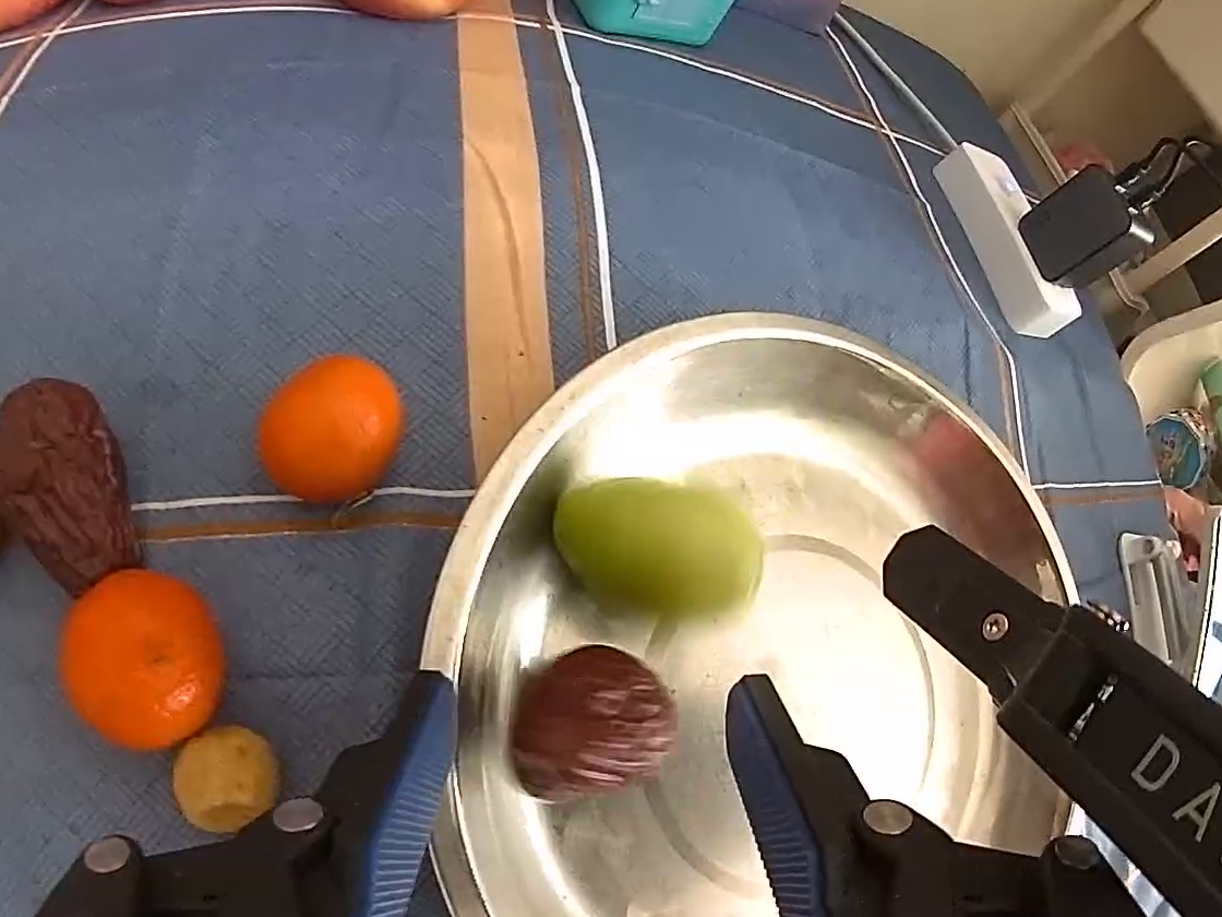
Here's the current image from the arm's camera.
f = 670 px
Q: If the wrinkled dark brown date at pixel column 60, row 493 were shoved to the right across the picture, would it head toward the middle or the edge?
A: the middle
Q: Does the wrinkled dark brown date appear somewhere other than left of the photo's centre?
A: no
